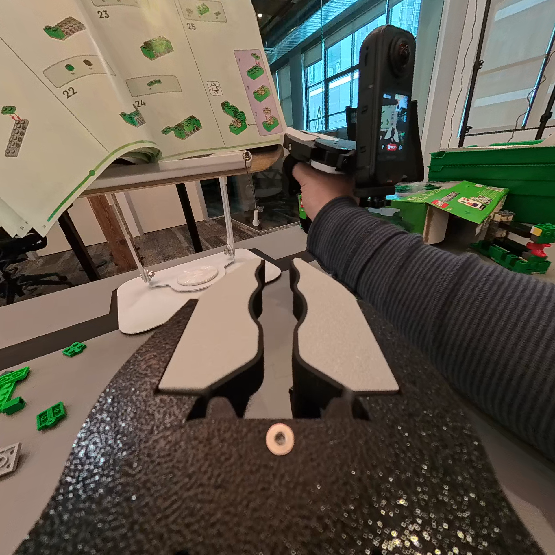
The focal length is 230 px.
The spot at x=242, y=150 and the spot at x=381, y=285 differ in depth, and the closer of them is the spot at x=381, y=285.
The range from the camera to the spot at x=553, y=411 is 0.112 m.
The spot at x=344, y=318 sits 0.086 m from the camera.
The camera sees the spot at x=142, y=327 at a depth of 0.271 m.
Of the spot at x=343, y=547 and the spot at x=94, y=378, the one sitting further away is the spot at x=94, y=378.
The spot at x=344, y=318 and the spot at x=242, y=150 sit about 0.299 m from each other.
